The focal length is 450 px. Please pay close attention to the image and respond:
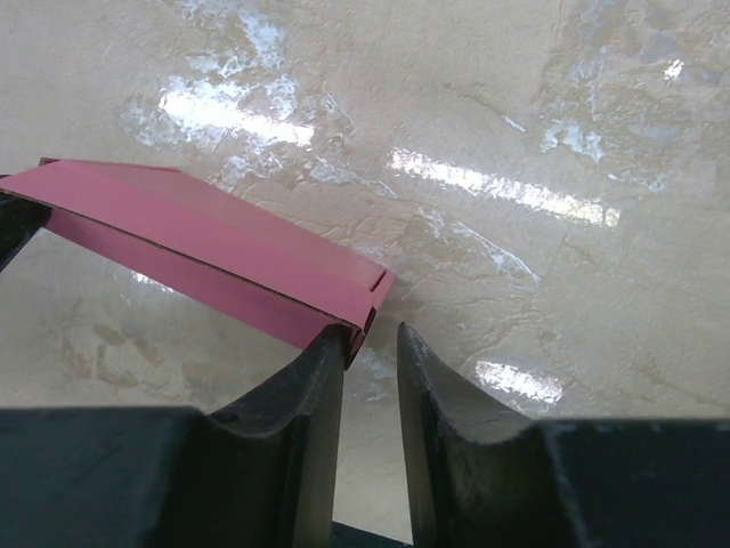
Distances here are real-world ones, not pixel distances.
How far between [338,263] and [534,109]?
12.2 centimetres

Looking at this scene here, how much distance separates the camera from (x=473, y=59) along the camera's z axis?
0.703ft

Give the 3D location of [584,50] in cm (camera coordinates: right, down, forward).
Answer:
(9.9, -10.8, 20.9)

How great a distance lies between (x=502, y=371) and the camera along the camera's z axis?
0.228 meters

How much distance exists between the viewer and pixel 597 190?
21.5 centimetres

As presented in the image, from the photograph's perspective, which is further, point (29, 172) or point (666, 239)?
point (666, 239)

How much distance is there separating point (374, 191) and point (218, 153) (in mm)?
83

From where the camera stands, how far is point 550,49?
0.210 metres

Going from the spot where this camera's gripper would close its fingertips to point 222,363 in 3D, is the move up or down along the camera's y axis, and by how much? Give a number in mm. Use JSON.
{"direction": "down", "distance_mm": 27}

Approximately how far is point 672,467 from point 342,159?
21.1cm

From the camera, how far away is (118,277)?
24.3cm

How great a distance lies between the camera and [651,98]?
20.8cm

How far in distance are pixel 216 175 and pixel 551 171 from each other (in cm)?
16.8

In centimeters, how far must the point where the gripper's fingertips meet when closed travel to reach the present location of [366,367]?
9.0

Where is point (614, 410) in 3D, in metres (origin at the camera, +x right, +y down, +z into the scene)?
(0.122, 0.065, 0.225)

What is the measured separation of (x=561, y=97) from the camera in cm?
21.2

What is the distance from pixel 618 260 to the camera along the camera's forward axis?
0.217 meters

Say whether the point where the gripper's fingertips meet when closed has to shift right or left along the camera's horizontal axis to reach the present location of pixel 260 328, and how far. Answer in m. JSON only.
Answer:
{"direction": "left", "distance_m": 0.038}

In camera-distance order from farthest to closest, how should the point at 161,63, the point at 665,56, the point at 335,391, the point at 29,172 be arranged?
the point at 161,63 > the point at 665,56 > the point at 29,172 > the point at 335,391

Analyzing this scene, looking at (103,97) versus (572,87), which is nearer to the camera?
(572,87)

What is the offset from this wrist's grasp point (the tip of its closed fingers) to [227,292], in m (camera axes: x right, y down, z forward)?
(-0.048, -0.014, 0.002)

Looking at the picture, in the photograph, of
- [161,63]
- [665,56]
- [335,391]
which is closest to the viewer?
[335,391]

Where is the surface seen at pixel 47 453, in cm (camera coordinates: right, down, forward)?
(-2.3, 1.2, 3.2)

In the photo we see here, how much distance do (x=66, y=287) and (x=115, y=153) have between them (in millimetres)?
79

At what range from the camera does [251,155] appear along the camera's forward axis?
229 millimetres

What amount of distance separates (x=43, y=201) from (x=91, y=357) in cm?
14.0

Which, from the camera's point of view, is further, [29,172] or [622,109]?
[622,109]
